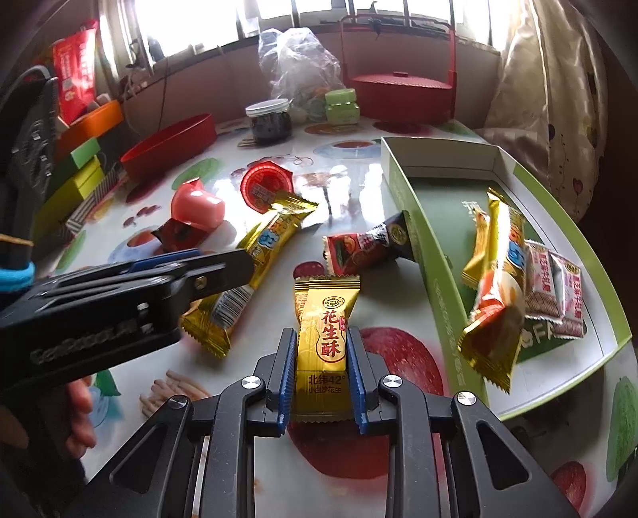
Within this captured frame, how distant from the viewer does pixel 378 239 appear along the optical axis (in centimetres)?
14.0

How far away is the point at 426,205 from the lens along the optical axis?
192 millimetres

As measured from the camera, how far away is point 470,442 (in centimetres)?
4.5

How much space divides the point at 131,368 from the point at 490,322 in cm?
21.3

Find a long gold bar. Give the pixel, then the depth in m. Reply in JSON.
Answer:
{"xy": [502, 255], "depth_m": 0.095}

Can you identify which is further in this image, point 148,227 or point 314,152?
point 314,152

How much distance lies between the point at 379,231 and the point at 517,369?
0.120 metres

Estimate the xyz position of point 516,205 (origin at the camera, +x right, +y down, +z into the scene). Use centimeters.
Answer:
(20.1, -6.7, 18.0)

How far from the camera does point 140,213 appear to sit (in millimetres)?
267

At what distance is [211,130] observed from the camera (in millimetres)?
390

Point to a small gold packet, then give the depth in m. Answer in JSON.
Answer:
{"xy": [476, 247], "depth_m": 0.148}

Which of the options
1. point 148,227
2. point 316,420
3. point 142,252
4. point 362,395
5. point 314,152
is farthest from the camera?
point 314,152

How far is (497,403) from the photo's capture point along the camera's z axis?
89 millimetres

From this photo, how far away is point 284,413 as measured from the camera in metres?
0.071

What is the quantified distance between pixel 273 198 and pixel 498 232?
173mm

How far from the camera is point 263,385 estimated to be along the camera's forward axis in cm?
7.7

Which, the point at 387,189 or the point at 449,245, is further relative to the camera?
the point at 387,189

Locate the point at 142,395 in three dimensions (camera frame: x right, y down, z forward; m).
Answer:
(-0.117, 0.082, 0.116)

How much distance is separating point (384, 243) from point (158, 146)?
405 mm
